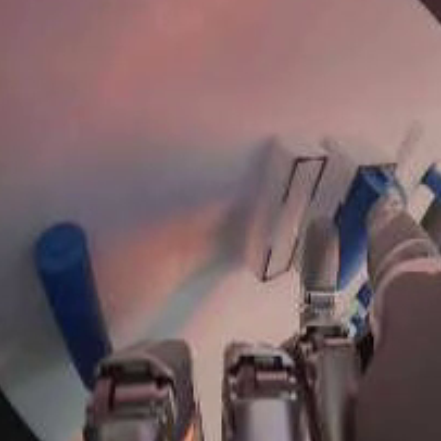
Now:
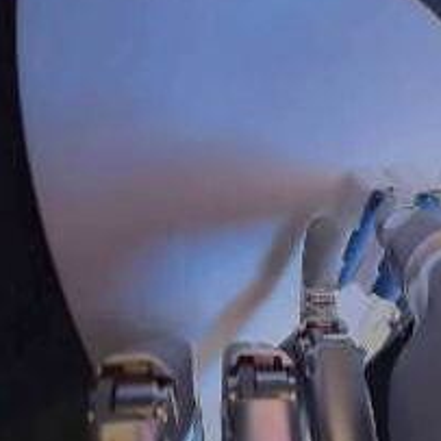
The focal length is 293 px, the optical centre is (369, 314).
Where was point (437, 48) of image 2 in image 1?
[388, 1]
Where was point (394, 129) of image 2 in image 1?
[336, 90]
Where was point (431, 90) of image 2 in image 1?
[382, 50]
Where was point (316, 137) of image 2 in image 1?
[231, 90]
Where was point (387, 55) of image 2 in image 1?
out of view
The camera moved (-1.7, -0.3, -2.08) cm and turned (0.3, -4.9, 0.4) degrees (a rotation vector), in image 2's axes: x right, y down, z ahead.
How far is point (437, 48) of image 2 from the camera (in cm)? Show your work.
Same point in image 1: (388, 1)
Lens distortion: too large to triangulate
Depth by eye: about 11.7 cm
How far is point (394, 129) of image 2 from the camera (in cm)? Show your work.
Same point in image 1: (336, 90)
Lens distortion: too large to triangulate
Depth by eye: about 13.3 cm
